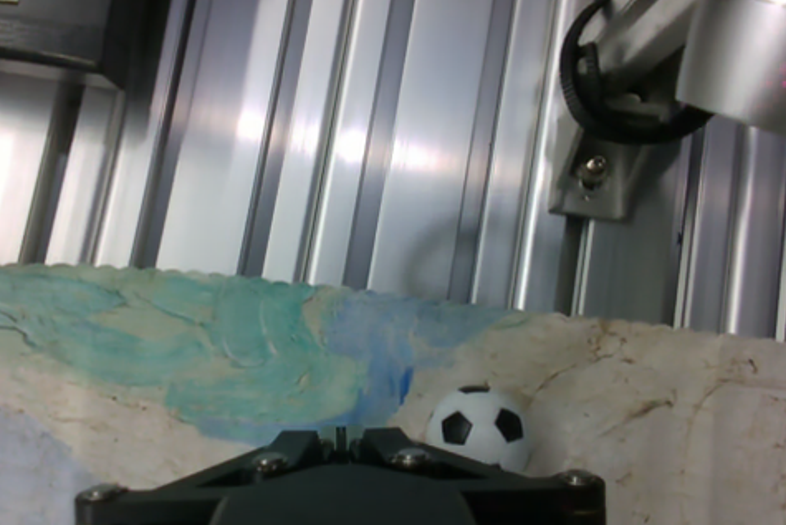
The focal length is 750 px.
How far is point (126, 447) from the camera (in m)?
0.266
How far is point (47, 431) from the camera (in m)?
0.266
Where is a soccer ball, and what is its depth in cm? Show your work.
Position in the image: (477, 428)
Edge pixels: (436, 408), (528, 439)
Span in pixels = √((528 - 436)² + (439 - 408)²) = 97 px
Actual span ≈ 3.1 cm
Distance from the camera = focal length × actual span / span in pixels = 750 × 3.1 / 97 = 24.0 cm
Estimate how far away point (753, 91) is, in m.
0.101
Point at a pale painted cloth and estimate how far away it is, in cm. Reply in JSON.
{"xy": [35, 390], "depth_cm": 26.7}
